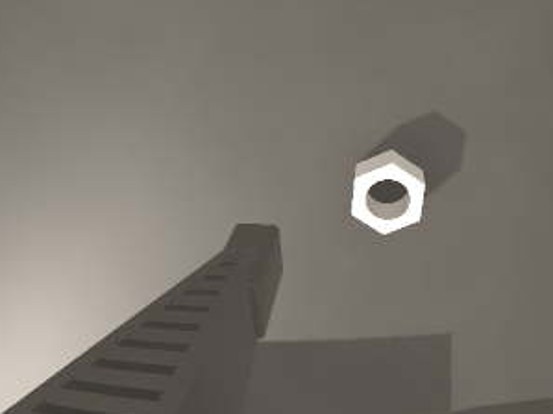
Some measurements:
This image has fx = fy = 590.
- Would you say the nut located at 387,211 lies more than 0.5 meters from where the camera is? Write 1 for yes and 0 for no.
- 0
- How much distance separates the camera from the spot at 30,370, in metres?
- I'd say 0.31 meters.
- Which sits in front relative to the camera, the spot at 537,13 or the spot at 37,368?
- Looks like the spot at 537,13.
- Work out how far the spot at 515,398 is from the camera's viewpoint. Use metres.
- That's 0.27 meters.
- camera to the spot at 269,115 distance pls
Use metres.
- 0.22 meters.
